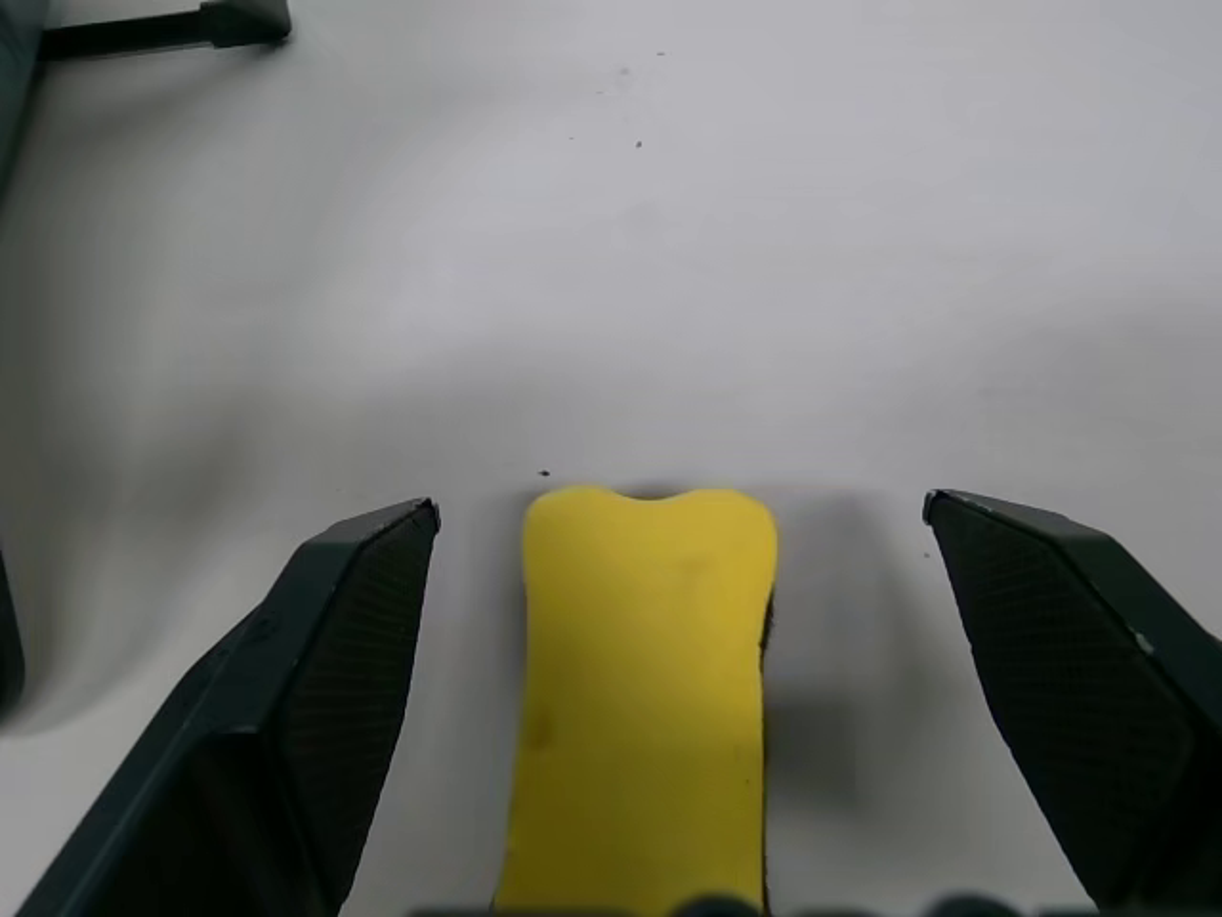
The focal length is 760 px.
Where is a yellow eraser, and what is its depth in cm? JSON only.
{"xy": [640, 690], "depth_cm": 9.0}
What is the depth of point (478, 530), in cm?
11.7
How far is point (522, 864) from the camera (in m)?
0.08
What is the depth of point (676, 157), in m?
0.15
